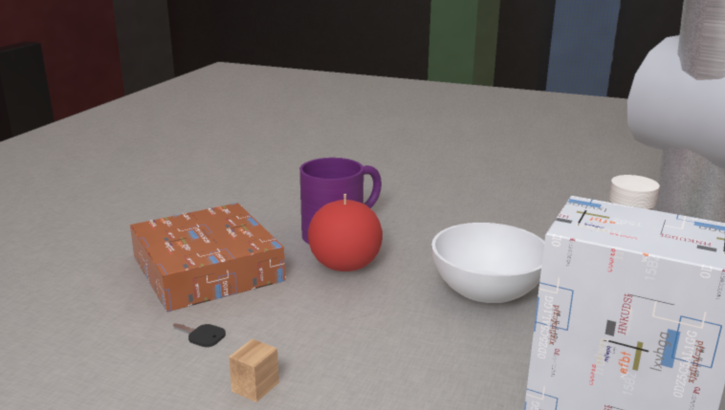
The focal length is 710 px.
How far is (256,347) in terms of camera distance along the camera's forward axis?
0.53m

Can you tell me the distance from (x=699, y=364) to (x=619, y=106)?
0.97 m

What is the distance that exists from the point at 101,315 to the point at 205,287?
9.4 centimetres

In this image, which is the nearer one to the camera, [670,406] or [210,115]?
[670,406]

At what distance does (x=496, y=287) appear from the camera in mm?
615

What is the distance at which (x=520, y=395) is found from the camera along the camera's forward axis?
533 millimetres

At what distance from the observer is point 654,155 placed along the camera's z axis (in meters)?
1.03

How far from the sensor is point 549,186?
919 millimetres

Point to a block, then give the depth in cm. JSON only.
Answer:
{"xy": [253, 370], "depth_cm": 51.0}

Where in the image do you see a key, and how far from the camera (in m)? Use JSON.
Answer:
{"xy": [203, 334], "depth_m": 0.596}

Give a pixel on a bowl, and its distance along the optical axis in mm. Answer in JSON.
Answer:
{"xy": [489, 257], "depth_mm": 706}

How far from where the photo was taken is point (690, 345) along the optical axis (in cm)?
38.1

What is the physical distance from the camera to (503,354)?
1.906ft

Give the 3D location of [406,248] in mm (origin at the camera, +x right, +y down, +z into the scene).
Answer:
(47, 46, 756)

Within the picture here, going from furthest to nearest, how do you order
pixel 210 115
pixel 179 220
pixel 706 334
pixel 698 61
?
pixel 210 115 > pixel 179 220 > pixel 698 61 > pixel 706 334

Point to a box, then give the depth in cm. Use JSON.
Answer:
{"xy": [207, 255], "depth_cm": 65.3}

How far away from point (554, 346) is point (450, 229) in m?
0.28

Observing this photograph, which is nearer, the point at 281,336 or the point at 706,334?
the point at 706,334

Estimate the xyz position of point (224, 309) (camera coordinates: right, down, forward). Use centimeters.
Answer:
(-12.6, 9.5, 64.0)

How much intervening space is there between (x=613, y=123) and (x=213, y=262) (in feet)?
2.60

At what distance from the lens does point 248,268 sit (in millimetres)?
661
